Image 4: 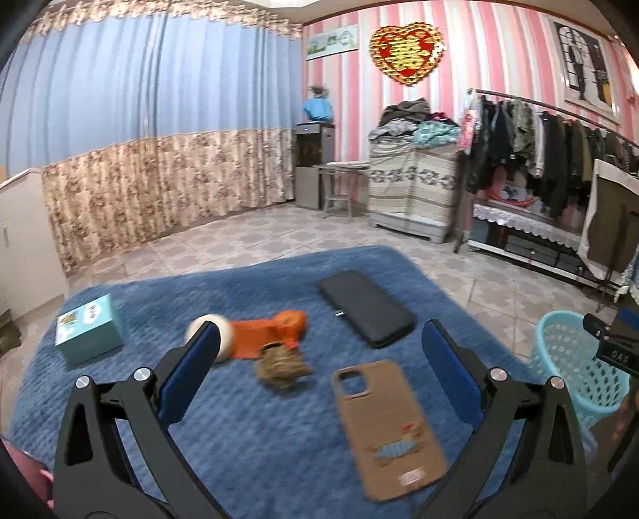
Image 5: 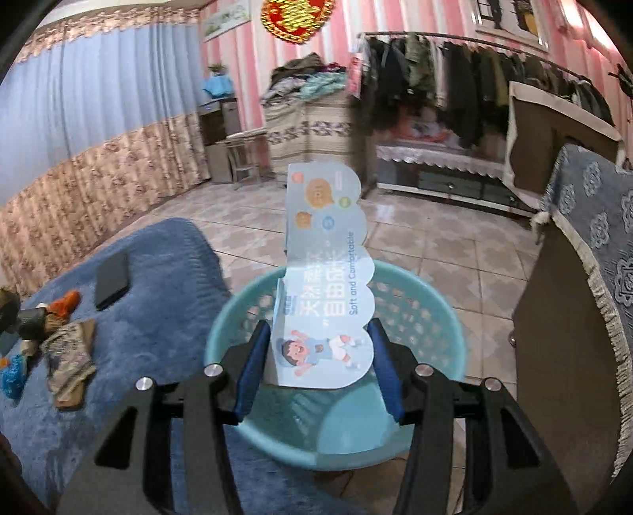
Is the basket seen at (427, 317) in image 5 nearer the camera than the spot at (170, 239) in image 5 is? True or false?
true

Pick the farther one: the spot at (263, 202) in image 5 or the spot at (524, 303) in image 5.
spot at (263, 202) in image 5

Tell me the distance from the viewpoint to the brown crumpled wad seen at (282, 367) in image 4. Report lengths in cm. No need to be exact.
22

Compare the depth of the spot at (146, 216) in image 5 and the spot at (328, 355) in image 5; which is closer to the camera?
spot at (328, 355) in image 5

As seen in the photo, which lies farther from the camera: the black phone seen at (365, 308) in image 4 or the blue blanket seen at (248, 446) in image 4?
black phone

